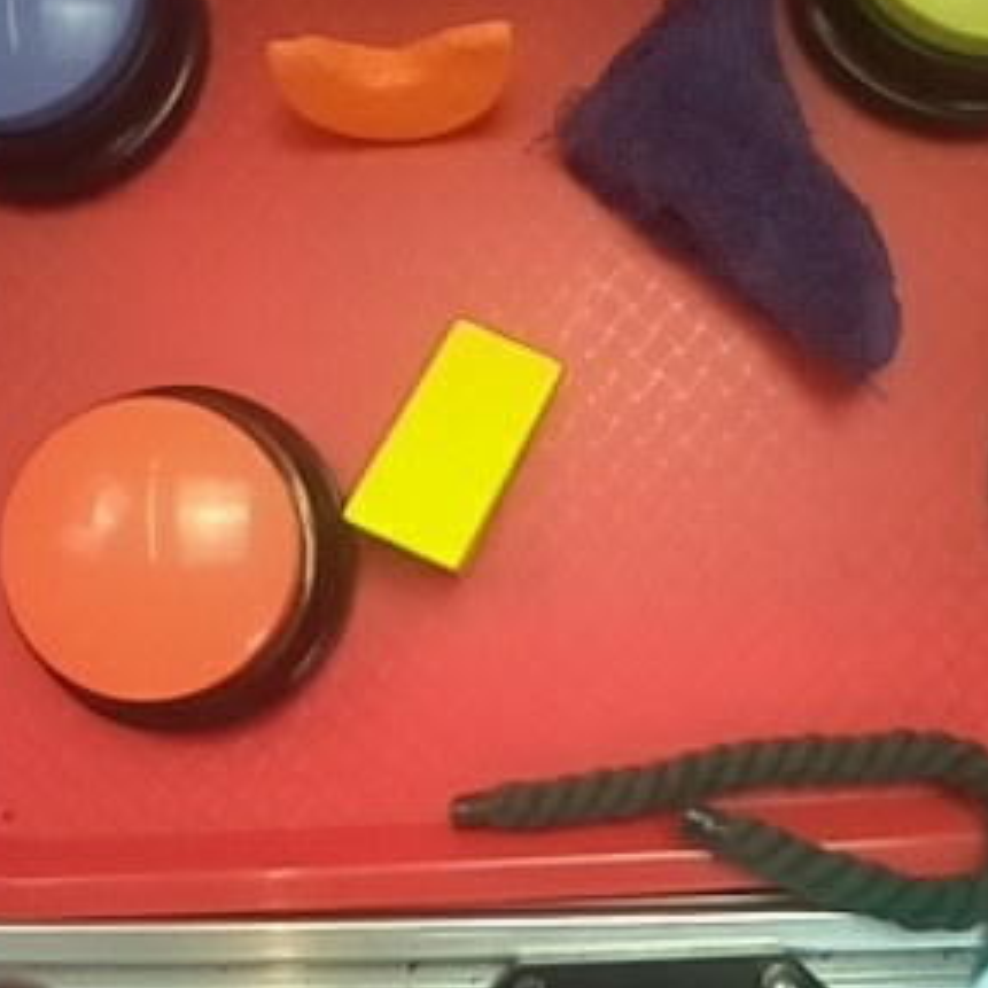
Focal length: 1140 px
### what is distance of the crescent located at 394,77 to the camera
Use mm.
I'd estimate 279 mm.

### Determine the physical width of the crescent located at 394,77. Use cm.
About 2.3 cm.

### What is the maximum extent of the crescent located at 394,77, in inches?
It's about 2.2 in long.

